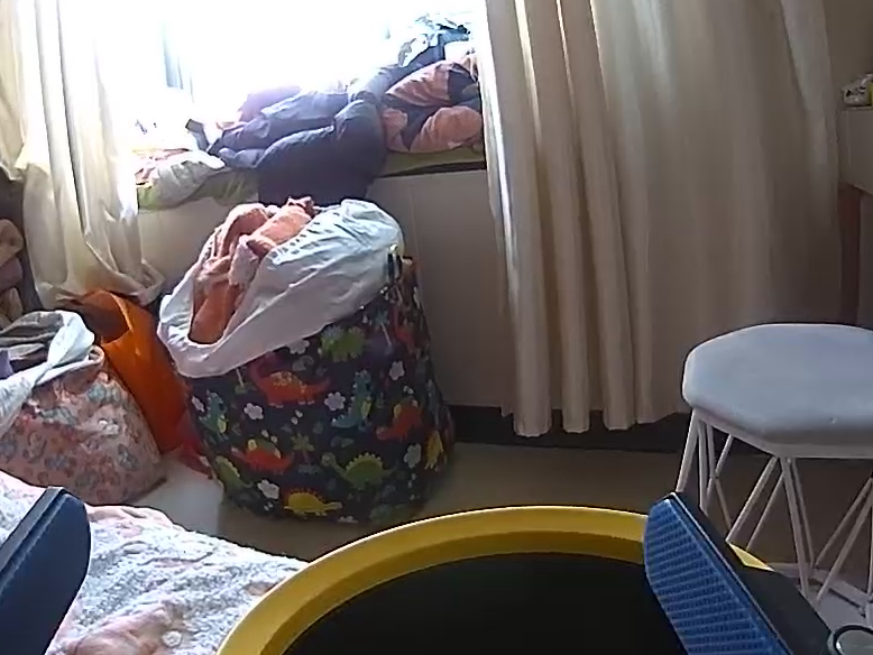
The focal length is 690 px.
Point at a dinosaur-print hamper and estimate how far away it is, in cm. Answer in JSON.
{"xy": [338, 424], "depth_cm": 124.2}
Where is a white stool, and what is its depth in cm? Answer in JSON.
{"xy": [793, 394], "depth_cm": 63.4}
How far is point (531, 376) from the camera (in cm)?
131.9
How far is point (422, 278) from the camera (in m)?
1.52
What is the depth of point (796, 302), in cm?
111.1
